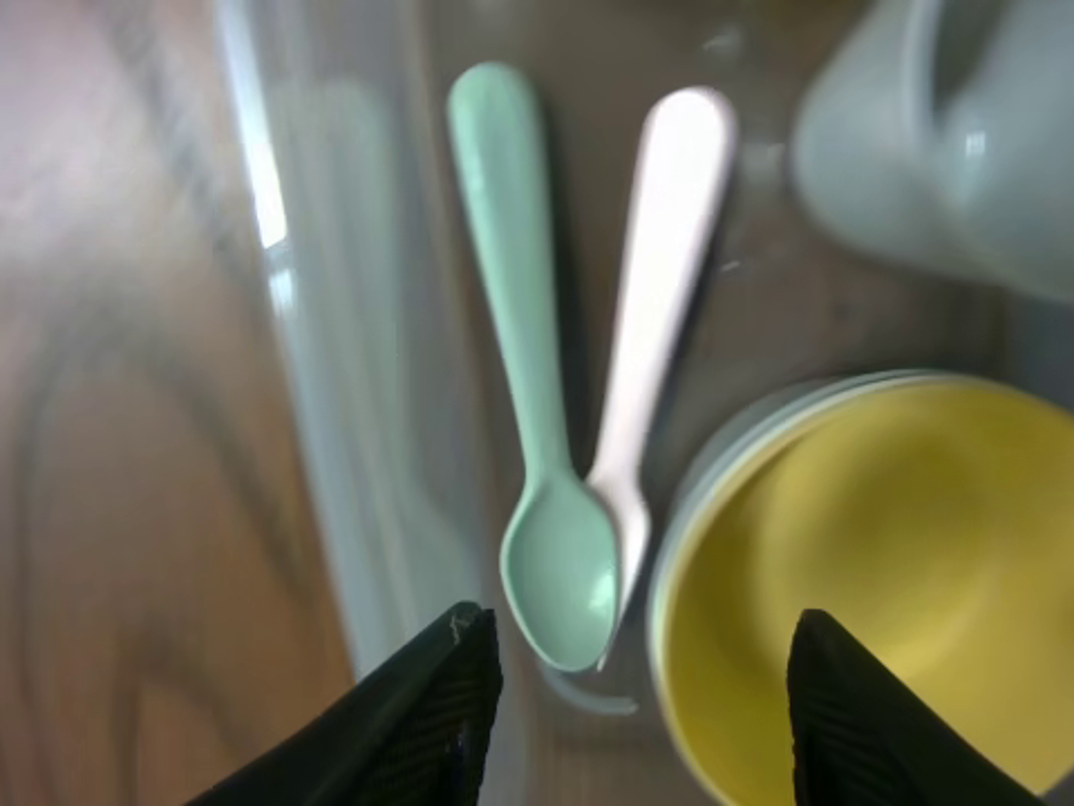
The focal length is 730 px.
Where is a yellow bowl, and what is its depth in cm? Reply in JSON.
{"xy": [934, 583], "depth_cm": 21.4}
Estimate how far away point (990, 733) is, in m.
0.193
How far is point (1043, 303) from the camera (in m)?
0.222
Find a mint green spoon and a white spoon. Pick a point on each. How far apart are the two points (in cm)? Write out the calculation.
Mint green spoon: pixel (526, 359), depth ≈ 19.7 cm
White spoon: pixel (658, 269), depth ≈ 19.5 cm
Gap across the image ≈ 4.3 cm
Depth gap = 19.7 − 19.5 = 0.2 cm
Straight-line distance = √(gap across the image² + depth gap²) = √(4.3² + 0.2²) = 4.3 cm
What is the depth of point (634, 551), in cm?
21.2
